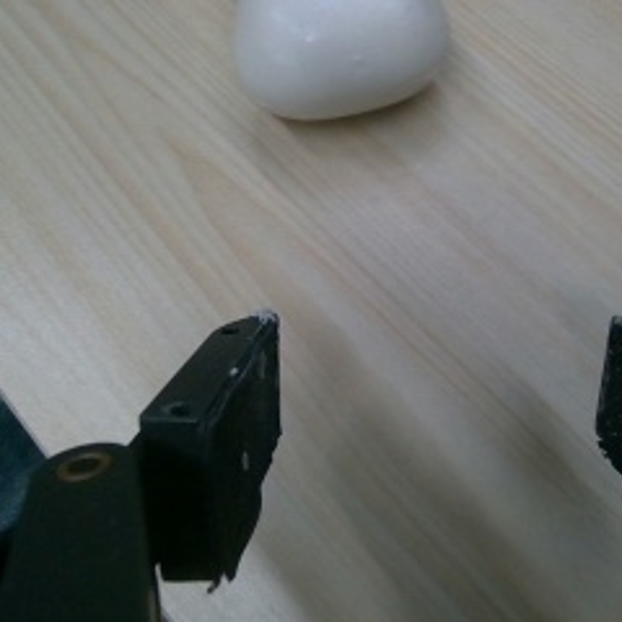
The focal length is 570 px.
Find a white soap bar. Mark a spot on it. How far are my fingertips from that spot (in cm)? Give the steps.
Where the fingertips would meet: at (429, 343), depth: about 11.2 cm
White soap bar: at (338, 58), depth: about 12.5 cm
Forward = object depth - fingertip depth = 12.5 - 11.2 = 1.3 cm
Right of the fingertips: about -1.9 cm
Down from the fingertips: about -6.3 cm
Total distance = sqrt(forward^2 + right^2 + down^2) = sqrt(1.3^2 + (-1.9)^2 + (-6.3)^2) = 6.7 cm
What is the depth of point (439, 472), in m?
0.12
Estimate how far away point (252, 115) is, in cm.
14.9
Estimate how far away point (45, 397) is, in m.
0.13
